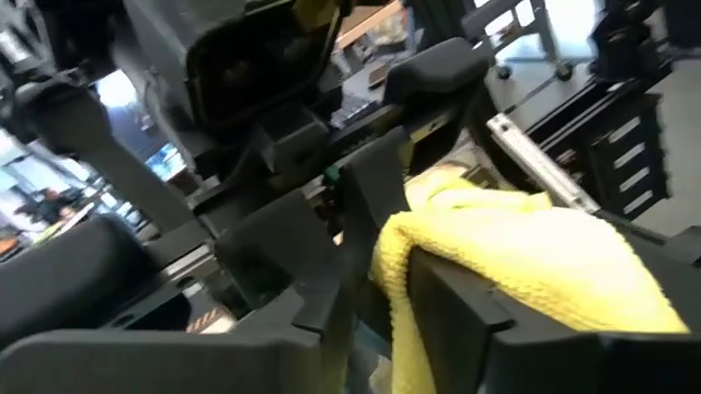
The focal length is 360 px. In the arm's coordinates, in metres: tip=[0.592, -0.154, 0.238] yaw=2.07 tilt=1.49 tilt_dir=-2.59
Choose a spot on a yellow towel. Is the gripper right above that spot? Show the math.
Yellow towel: pixel (519, 253)
Going straight down, the gripper lands at: (386, 262)
Error right in the picture: about 0.033 m
Error up in the picture: about -0.027 m (measured parallel to the ground, though from here the point appears above the landing spot)
Picture right, in the arm's axes = (cos(yaw), sin(yaw)) = (cos(2.07), sin(2.07)) = (-0.479, 0.878)
Picture up, in the arm's axes = (-sin(yaw), cos(yaw)) = (-0.878, -0.479)
Move = error right * picture right + error up * picture up = 0.033 * (-0.479, 0.878) + (-0.027) * (-0.878, -0.479) = (0.008, 0.042) m
Goal = tip + move = (0.592, -0.154) + (0.008, 0.042) = (0.600, -0.112) m
Length of the move = sqrt(0.008^2 + 0.042^2) = 0.043 m
Lined up (within 0.02 m)? 0.043 >= 0.02, so no
